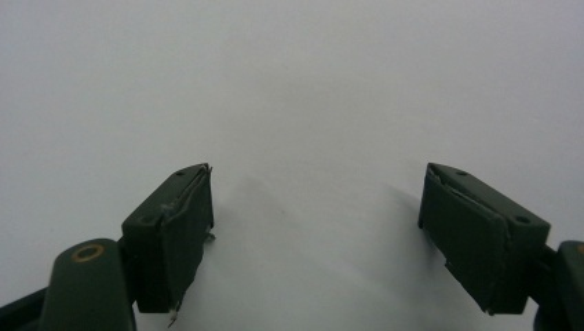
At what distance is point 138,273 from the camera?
0.209ft

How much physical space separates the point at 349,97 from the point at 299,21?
60 mm

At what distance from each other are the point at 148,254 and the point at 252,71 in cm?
10.6

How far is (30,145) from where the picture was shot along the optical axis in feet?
0.409

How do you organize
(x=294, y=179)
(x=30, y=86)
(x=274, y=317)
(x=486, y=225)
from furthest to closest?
(x=30, y=86) → (x=294, y=179) → (x=274, y=317) → (x=486, y=225)

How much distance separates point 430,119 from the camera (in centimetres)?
13.2

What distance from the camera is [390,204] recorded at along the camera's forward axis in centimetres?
11.2

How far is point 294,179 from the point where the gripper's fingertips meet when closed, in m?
0.009

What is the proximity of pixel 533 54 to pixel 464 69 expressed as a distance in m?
0.041

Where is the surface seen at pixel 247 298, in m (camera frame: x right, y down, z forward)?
(-0.014, 0.043, 0.097)

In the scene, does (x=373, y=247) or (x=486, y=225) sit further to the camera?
(x=373, y=247)

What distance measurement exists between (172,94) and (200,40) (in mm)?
38

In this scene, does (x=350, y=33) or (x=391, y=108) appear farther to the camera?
(x=350, y=33)

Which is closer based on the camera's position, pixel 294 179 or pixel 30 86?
pixel 294 179

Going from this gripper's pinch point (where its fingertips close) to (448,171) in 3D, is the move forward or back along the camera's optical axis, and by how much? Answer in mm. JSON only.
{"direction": "back", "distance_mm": 30}

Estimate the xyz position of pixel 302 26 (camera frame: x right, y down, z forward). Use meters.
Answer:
(0.006, -0.075, 0.163)

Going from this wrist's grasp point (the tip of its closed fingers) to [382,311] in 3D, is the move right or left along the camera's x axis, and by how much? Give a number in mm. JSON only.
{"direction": "right", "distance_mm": 20}

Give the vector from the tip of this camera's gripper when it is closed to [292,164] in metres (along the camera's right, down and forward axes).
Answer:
(-0.008, -0.007, 0.008)

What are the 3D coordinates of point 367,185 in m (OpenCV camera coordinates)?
(0.029, 0.008, 0.116)

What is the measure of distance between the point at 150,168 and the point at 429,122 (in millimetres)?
119

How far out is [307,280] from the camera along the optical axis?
9.9 cm

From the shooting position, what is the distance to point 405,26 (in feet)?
0.534

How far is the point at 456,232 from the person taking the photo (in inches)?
2.89

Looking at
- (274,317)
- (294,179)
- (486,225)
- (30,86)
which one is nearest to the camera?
(486,225)

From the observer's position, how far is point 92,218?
11.0 centimetres

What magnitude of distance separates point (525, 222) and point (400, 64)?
0.355 ft

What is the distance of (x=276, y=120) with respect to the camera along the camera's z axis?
13.1cm
